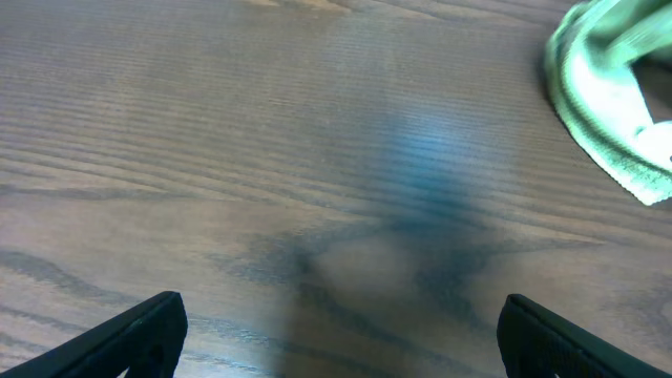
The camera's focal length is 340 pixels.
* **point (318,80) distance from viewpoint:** 0.255 metres.
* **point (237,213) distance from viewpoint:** 0.212 metres.
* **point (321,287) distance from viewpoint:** 0.192 metres.
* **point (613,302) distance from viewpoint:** 0.187 metres.
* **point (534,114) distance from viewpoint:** 0.241 metres.
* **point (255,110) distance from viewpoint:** 0.244 metres.
